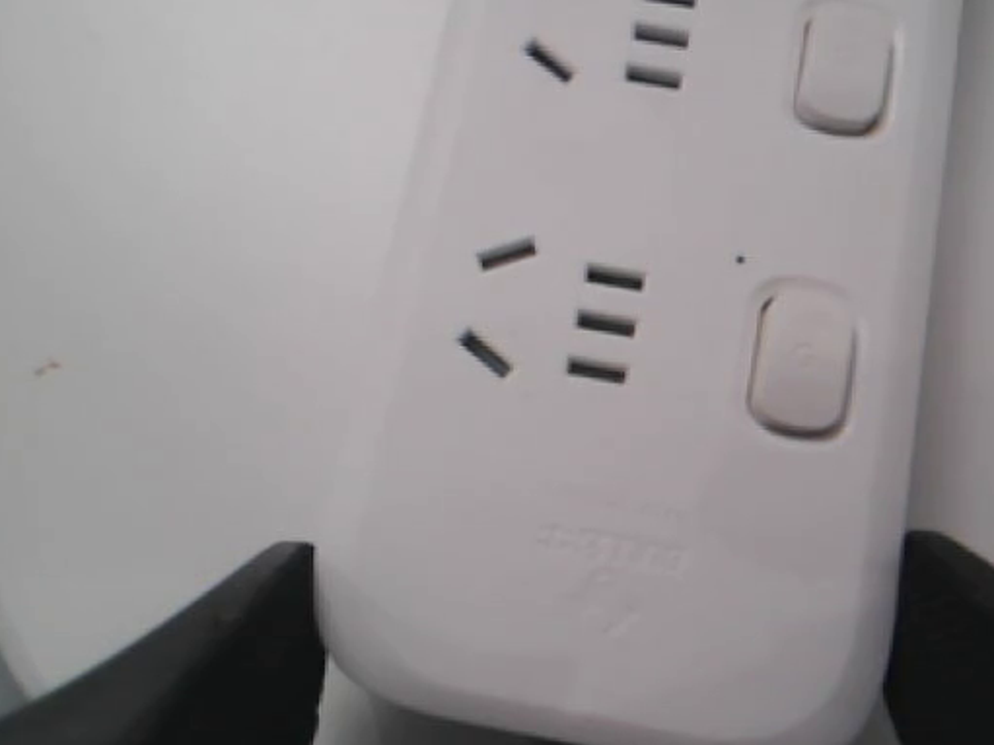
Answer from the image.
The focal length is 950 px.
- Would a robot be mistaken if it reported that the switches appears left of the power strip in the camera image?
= yes
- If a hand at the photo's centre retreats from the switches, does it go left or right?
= left
